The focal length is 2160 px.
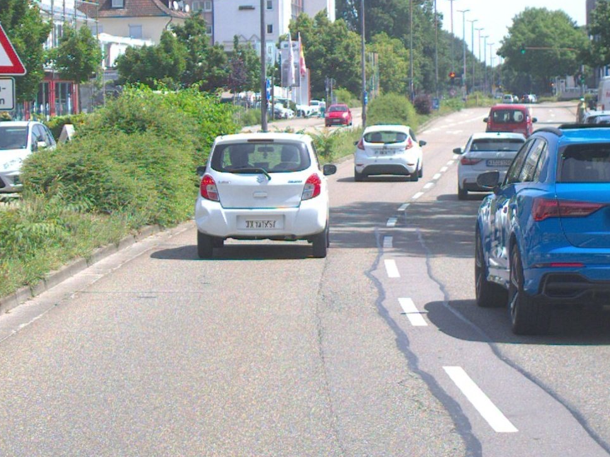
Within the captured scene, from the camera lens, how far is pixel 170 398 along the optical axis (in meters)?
12.5

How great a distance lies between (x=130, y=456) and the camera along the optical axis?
1030cm

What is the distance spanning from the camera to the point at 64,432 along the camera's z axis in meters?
11.1

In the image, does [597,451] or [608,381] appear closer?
[597,451]

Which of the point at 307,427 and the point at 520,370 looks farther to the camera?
the point at 520,370

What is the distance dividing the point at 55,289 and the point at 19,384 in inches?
287

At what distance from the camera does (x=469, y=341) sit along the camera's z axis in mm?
16178

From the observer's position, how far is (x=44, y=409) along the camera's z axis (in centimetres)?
1197

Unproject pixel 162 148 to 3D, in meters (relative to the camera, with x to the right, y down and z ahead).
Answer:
(-2.21, -1.24, 33.46)

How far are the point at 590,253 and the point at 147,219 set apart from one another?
51.8 ft

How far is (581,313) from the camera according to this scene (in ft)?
50.7

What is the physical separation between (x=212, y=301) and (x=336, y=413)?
805cm

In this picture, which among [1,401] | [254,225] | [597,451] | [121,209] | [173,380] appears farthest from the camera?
[121,209]

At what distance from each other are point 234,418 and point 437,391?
1.72m

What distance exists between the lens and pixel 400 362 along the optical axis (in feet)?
48.1

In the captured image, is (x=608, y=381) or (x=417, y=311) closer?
(x=608, y=381)

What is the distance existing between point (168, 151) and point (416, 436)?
74.5 feet

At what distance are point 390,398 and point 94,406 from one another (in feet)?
5.63

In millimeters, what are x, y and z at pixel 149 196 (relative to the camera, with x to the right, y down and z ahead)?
(-2242, -466, 31111)

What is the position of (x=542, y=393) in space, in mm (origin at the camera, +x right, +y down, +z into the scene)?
(1411, 978, 12996)

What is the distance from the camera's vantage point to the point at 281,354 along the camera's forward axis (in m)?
15.1

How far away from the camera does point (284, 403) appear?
40.2 ft

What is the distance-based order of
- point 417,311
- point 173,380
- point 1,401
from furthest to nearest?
point 417,311 → point 173,380 → point 1,401
